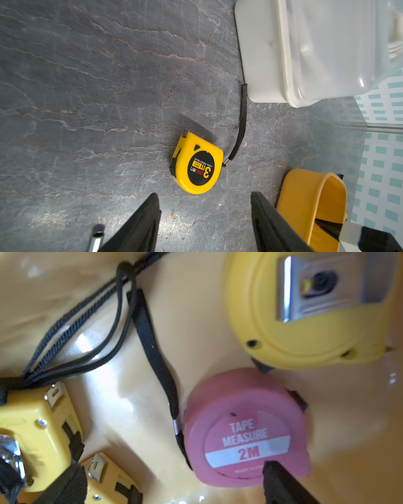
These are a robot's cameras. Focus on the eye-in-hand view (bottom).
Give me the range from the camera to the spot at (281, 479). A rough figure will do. Approximately 4 inches.
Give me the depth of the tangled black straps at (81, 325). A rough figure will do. Depth: 4 inches.
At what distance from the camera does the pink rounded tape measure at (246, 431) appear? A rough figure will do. Roughly 4 inches.
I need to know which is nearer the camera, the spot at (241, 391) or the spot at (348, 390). The spot at (241, 391), it seems.
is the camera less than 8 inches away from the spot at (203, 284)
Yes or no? yes
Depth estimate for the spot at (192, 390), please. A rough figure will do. It's roughly 5 inches from the lens.
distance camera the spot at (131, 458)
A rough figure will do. Close to 5 inches.
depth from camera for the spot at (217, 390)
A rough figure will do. About 4 inches.
